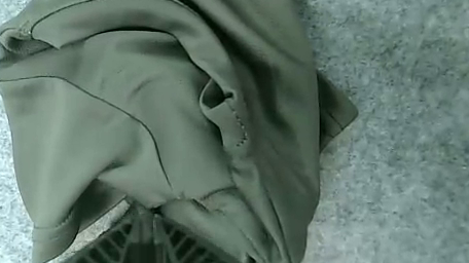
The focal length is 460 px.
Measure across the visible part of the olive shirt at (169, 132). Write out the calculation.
True span: about 17.4 cm
Opposite edges: (18, 186), (325, 78)
Span in the image = sqrt((325 - 18)^2 + (186 - 78)^2) = 325 px
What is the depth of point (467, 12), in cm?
23.3
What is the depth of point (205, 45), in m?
0.20
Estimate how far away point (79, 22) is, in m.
0.21
